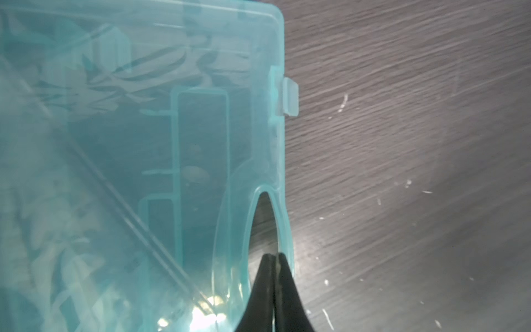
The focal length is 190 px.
Question: How much should the hand move in the plane at right angles to the fingers to point right at the light-blue plastic ruler-set tray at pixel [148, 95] (cm)? No need to be exact. Leave out the unit. Positive means left and up.
Answer: [6, 7]

Question: The light-blue plastic ruler-set tray: still ahead of the fingertips after they advance 2 centimetres in the direction they face?
Answer: yep

